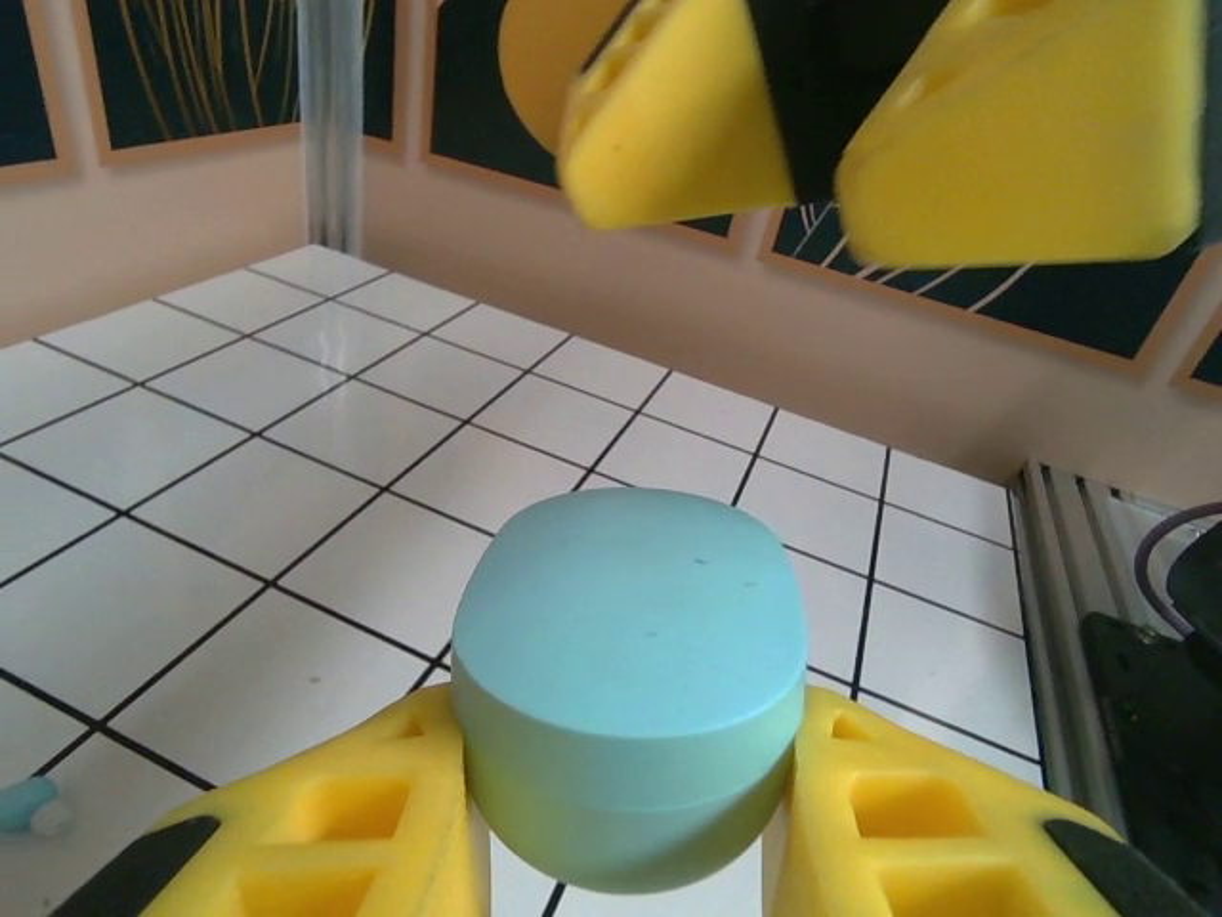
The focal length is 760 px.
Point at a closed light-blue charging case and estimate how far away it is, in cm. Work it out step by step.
Position in the image: (631, 669)
Endpoints: (455, 690), (804, 690)
Size in the image = 804 - 455 = 349 px
Real size ≈ 3.5 cm
Distance = focal length × real size / size in the image = 760 × 3.5 / 349 = 7.6 cm
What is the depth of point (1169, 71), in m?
0.078
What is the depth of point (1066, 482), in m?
0.654
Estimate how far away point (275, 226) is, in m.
0.748
